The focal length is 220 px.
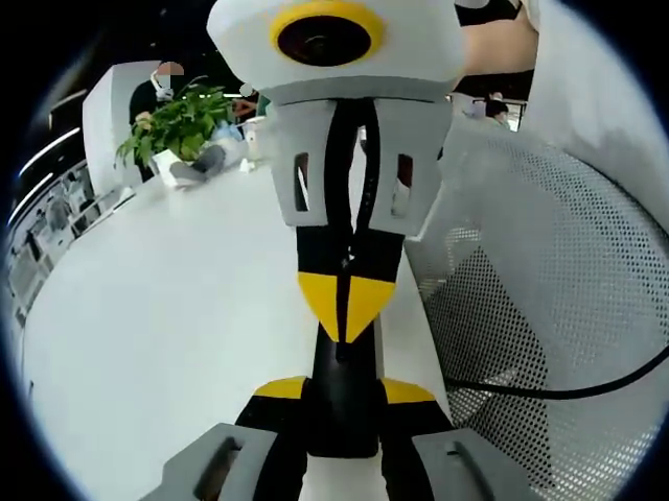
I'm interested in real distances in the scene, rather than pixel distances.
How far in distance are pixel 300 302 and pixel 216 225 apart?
7.75 inches

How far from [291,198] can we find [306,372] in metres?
0.102

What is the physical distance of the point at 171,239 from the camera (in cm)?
25.1

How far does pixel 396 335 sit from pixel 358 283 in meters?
0.071

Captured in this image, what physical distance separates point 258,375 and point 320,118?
145 mm

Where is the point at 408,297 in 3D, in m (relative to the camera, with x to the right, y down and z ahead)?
(0.050, 0.022, 0.174)

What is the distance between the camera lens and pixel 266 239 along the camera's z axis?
238 millimetres

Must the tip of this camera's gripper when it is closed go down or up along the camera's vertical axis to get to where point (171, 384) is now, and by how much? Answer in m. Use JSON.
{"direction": "down", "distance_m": 0.031}

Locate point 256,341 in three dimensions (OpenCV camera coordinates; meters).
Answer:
(-0.063, 0.050, 0.142)

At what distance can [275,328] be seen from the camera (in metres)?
0.151

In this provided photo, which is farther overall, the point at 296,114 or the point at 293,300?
the point at 293,300

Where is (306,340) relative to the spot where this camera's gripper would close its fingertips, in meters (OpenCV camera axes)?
(-0.024, -0.002, 0.020)

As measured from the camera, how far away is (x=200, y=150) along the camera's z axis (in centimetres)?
44.8

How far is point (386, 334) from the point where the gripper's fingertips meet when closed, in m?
0.039

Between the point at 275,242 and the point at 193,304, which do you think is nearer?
the point at 193,304

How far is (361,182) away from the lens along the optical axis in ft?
1.251

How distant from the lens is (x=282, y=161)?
0.273 feet

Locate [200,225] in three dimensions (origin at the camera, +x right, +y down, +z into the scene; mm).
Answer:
(-219, -67, 274)

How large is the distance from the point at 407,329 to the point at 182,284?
0.710 ft

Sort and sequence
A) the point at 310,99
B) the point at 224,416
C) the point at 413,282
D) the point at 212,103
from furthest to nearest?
the point at 212,103 → the point at 413,282 → the point at 224,416 → the point at 310,99

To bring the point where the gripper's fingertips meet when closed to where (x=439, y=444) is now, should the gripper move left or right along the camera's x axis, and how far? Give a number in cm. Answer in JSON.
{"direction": "right", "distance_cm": 3.0}

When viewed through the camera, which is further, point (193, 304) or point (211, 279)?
point (211, 279)

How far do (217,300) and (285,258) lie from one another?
78 mm

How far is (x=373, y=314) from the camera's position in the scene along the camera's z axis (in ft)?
0.335

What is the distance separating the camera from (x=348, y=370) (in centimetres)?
10.9

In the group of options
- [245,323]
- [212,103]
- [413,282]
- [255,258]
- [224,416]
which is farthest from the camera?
[212,103]

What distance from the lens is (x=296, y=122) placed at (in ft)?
0.246
